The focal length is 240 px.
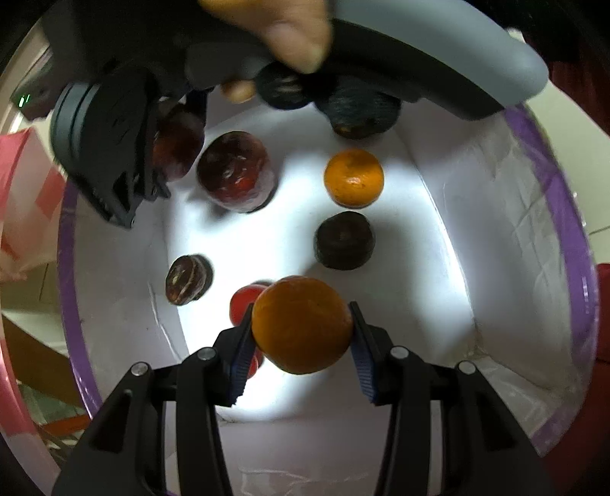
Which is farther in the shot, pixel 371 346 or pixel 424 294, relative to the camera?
pixel 424 294

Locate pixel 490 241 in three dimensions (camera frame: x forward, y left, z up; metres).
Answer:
(0.104, -0.108, 0.005)

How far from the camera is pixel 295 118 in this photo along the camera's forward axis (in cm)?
19.9

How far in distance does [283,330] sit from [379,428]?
10.4cm

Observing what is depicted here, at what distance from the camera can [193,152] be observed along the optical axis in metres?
0.15

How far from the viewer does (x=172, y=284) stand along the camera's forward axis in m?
0.17

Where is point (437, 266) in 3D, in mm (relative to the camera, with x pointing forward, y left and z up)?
(155, -100, -12)

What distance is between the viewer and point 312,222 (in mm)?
180

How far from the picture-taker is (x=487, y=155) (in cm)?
8.2

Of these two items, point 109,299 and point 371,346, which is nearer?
point 371,346

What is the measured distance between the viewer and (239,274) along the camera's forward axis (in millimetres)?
186

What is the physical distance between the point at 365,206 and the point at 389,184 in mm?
30

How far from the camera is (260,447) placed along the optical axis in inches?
4.80

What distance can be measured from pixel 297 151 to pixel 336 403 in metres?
0.21

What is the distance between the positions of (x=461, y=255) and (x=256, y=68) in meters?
0.17

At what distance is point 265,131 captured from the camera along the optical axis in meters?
0.20

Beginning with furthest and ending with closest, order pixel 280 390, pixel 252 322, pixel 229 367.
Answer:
1. pixel 280 390
2. pixel 252 322
3. pixel 229 367
